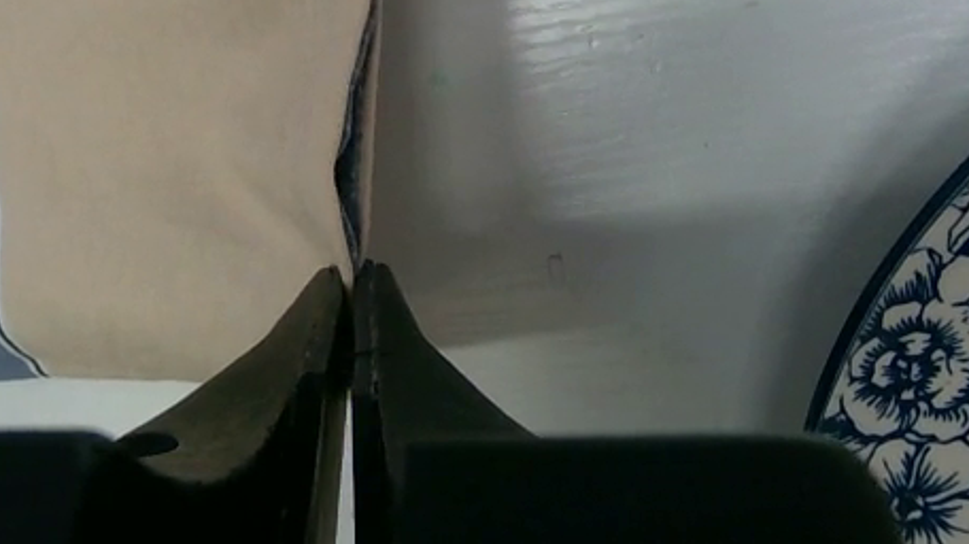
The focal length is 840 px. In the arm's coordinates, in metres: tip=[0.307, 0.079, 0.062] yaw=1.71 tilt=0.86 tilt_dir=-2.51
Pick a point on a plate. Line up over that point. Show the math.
Plate: pixel (940, 387)
Spot straight below the gripper: (431, 248)
Gap right in the image ≈ 0.091 m
Gap up in the image ≈ -0.012 m
Image right, in the arm's axes = (cos(yaw), sin(yaw)) = (cos(1.71), sin(1.71)) = (-0.139, 0.990)
Image up, in the arm's axes = (-sin(yaw), cos(yaw)) = (-0.990, -0.139)
Move = gap right · image right + gap up · image up = 0.091 · (-0.139, 0.990) + (-0.012) · (-0.990, -0.139) = (-0.001, 0.092) m
Goal = tip + move = (0.307, 0.079) + (-0.001, 0.092) = (0.306, 0.171) m
Distance to move = √((-0.001)² + 0.092²) = 0.092 m
Lined up before the move (within 0.02 m)? 0.092 ≥ 0.02, so no
